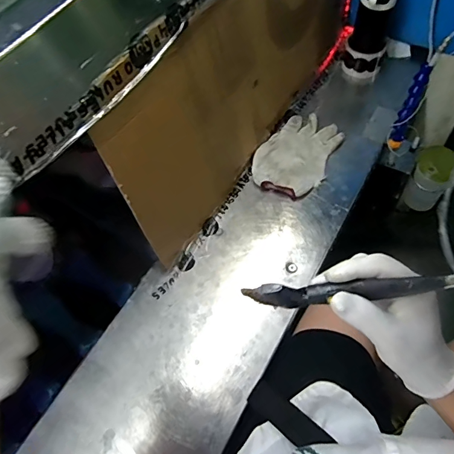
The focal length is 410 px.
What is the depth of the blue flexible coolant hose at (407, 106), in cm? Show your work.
Opposite edges: (429, 63), (391, 149)
Physical size ≈ 16.5 cm
Size in the image = sqrt((429 - 391)^2 + (149 - 63)^2) = 94 px
Depth = focal length * physical size / size in the image = 410 * 16.5 / 94 = 72.0 cm
